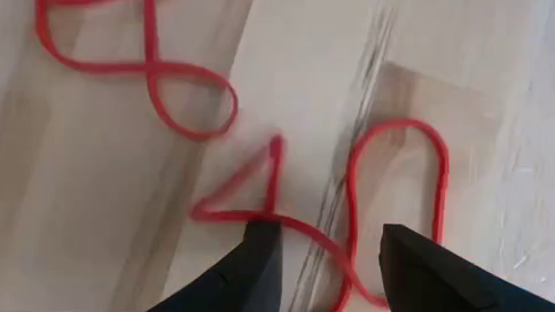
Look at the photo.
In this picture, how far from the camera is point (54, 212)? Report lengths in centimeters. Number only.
10.6
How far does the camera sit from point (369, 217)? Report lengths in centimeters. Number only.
11.2
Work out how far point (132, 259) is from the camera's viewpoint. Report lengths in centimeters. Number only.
10.7
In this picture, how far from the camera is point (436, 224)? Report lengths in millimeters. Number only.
113
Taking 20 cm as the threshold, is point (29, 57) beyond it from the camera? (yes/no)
no
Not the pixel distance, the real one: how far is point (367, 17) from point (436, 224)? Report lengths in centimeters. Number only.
6.8
